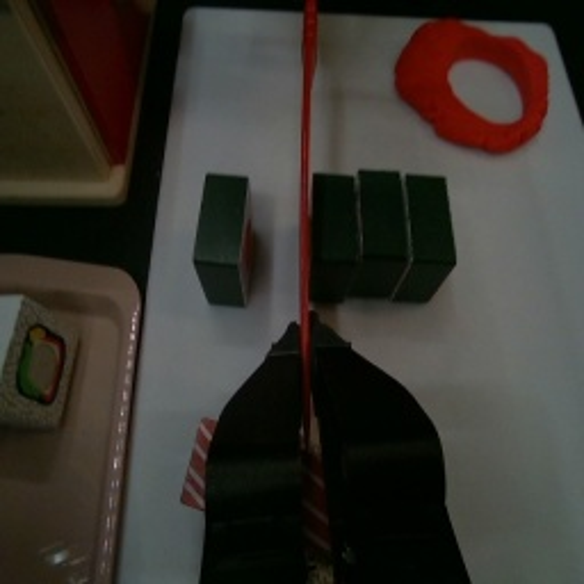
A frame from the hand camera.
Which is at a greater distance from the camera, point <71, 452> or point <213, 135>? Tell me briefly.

Comparing how far point <71, 452> and point <213, 135> are from the camera, the farther is point <213, 135>.

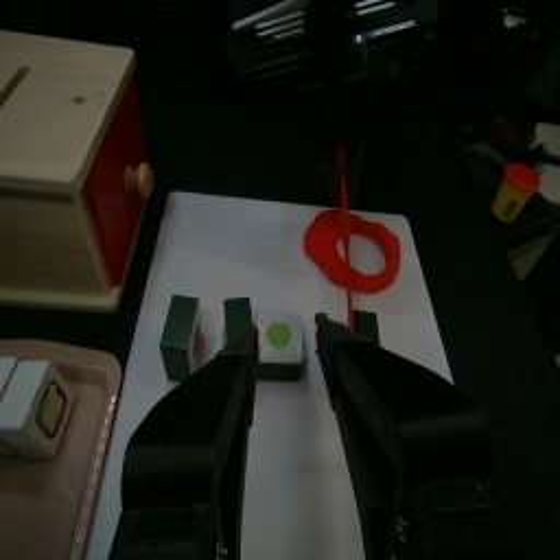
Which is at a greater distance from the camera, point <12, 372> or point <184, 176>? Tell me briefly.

Comparing how far point <12, 372> and point <184, 176> are from the camera, the farther is point <184, 176>.

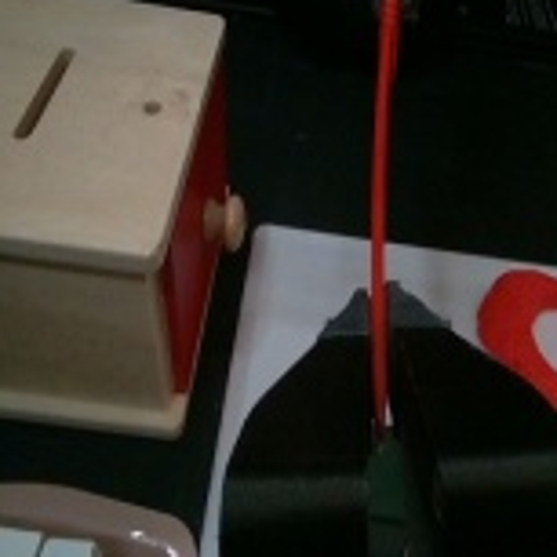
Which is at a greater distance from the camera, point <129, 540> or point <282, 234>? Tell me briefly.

Comparing how far point <129, 540> and point <282, 234> are from the camera, the farther is point <282, 234>.

